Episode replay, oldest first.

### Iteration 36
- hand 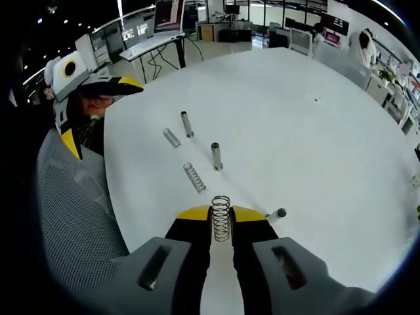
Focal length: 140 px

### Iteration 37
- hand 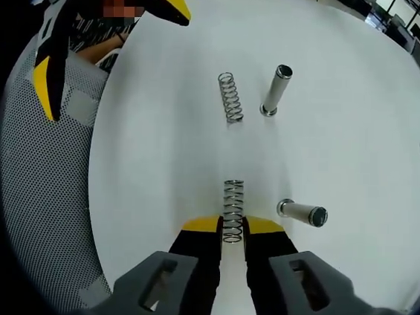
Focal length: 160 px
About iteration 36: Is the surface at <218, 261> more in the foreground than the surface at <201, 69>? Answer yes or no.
Yes.
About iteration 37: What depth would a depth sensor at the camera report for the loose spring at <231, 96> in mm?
Approximately 153 millimetres.
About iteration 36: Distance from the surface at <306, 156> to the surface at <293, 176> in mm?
Approximately 64 millimetres.
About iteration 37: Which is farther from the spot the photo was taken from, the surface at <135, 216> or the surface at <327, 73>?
The surface at <327, 73>.
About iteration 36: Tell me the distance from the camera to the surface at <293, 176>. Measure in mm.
Approximately 217 millimetres.
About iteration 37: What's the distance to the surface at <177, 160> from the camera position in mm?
Approximately 142 millimetres.
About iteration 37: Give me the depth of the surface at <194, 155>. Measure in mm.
Approximately 141 millimetres.
